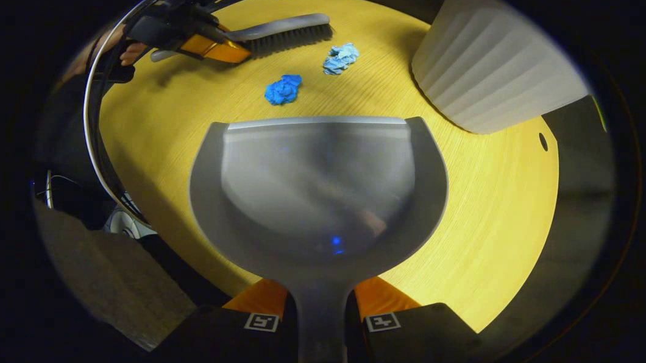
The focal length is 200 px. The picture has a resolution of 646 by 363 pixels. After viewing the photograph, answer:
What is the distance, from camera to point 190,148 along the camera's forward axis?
0.648 ft

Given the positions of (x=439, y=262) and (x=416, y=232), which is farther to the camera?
(x=439, y=262)

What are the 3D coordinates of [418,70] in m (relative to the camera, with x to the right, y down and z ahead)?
(0.131, -0.172, 0.202)

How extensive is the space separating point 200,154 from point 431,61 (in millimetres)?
274

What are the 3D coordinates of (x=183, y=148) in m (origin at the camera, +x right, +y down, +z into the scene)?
(-0.176, -0.047, 0.197)

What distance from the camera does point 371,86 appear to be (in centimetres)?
22.2

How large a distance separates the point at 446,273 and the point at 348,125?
234 mm

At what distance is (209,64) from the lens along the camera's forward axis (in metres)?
0.219

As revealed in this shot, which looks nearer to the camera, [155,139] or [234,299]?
[234,299]

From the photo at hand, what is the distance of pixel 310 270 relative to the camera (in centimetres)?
12.9

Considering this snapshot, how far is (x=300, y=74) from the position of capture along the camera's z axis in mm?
220

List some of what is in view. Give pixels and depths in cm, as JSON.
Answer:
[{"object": "dustpan", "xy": [317, 189], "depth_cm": 17.0}]

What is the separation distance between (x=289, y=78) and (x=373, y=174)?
0.488 feet

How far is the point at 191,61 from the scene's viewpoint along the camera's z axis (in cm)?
22.1

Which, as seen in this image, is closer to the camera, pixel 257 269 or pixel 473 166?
pixel 257 269

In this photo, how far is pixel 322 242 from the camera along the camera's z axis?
0.157m

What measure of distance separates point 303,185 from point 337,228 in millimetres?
52

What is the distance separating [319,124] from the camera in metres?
0.174
